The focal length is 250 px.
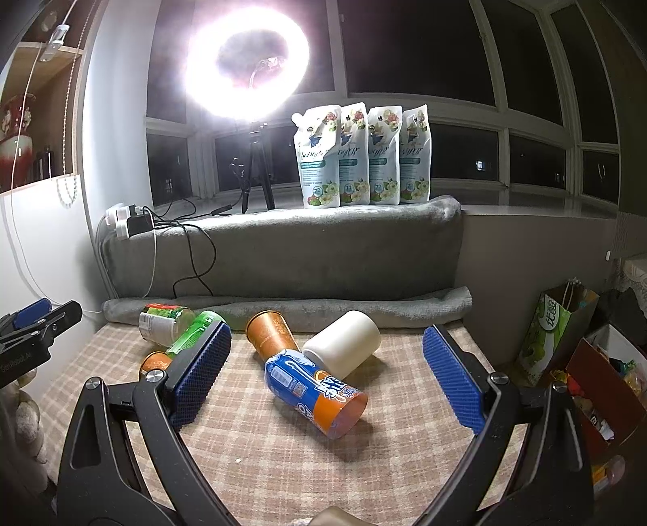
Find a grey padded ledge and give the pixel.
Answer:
(283, 259)

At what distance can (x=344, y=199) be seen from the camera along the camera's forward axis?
0.517 m

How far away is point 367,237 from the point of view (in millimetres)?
415

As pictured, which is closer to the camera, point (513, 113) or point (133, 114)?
point (133, 114)

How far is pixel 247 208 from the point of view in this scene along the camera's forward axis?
21.03 inches

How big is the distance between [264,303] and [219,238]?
0.471ft

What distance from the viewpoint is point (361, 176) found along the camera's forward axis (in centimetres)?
49.9

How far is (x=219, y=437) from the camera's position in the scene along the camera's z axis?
22.0cm

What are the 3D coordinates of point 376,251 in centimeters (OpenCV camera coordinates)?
(8.7, -0.8, 42.2)

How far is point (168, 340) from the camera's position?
1.083ft

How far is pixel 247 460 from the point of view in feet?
0.632

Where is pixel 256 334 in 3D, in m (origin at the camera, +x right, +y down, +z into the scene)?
(-0.101, 0.116, 0.342)

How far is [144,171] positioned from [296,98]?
2.341 feet

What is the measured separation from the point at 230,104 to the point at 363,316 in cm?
47.7

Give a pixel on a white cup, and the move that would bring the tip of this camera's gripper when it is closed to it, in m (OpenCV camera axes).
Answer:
(343, 347), offset (0.021, 0.078, 0.168)

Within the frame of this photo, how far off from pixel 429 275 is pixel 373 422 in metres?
0.284

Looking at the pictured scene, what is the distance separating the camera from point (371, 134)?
47.6cm

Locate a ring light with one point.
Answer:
[247, 61]

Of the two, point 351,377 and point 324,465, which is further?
point 351,377

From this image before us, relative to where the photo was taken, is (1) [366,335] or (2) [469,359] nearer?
(2) [469,359]
